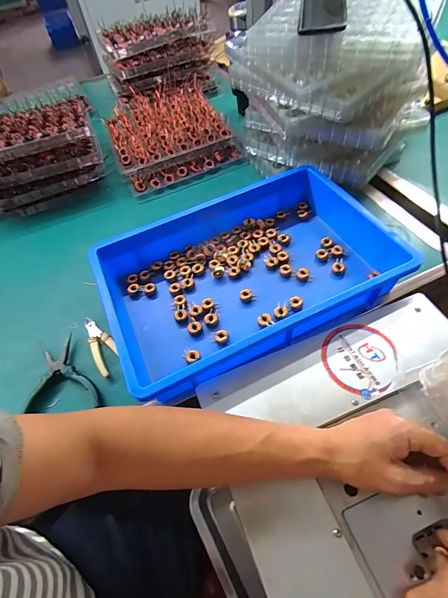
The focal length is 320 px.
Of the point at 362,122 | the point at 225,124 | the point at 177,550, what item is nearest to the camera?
the point at 177,550

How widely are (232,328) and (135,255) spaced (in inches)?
8.79

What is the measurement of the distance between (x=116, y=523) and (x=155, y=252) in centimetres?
42.0

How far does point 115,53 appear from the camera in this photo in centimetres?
79.6

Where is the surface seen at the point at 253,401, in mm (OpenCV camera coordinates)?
(36, 127, 397)

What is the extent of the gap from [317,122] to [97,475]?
2.130ft

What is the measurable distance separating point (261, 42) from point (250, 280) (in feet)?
1.390

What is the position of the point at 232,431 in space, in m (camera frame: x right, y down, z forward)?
(0.008, 0.138, 0.333)

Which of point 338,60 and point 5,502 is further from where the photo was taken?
point 338,60

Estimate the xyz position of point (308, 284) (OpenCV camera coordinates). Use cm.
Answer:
(14.1, -2.4, 53.8)

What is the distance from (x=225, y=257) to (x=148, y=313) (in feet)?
0.539

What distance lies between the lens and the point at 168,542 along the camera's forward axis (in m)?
0.463

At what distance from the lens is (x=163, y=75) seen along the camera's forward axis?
0.866m

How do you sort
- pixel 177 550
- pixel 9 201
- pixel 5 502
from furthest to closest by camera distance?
1. pixel 9 201
2. pixel 177 550
3. pixel 5 502

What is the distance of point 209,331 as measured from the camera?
1.622ft

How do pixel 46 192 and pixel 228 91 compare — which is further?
pixel 228 91

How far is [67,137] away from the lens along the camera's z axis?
24.87 inches

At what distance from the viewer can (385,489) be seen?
0.301 metres

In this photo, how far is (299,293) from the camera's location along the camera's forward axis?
531mm

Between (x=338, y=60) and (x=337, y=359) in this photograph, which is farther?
(x=338, y=60)

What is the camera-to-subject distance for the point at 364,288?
433 mm

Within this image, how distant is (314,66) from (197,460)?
63.5 centimetres

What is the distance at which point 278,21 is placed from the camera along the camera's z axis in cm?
55.6
